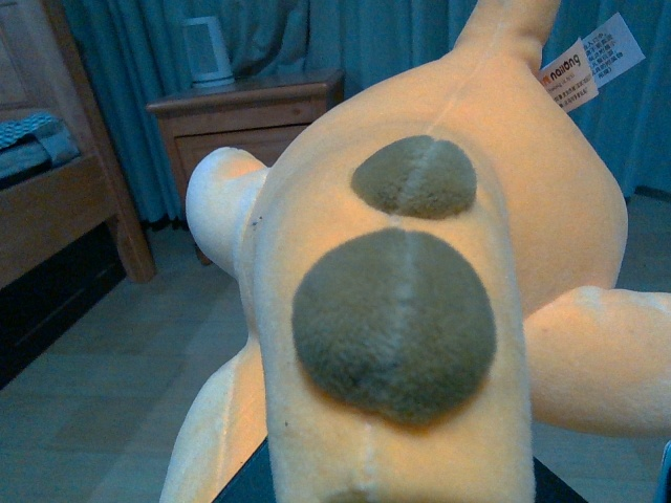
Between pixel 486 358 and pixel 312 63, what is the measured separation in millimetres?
1382

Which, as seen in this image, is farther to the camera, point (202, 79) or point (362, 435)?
point (202, 79)

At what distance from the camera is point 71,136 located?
1106 millimetres

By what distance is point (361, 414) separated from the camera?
0.07m

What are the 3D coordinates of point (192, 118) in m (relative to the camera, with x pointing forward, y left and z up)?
(1.038, 0.357, 0.343)

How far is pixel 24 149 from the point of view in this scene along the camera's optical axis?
0.98 m

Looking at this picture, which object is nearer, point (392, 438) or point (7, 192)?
point (392, 438)

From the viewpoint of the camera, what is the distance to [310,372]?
73 millimetres

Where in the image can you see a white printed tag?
[592,62]

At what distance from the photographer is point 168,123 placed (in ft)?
3.47

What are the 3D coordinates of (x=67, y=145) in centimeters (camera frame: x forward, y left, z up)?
(107.5, 69.6, 28.9)

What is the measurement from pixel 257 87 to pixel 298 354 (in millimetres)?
1062

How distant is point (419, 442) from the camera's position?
2.75 inches

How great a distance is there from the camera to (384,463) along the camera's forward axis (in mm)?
66

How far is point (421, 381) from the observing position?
69 mm

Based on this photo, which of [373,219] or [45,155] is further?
[45,155]

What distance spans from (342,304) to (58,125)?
49.96 inches
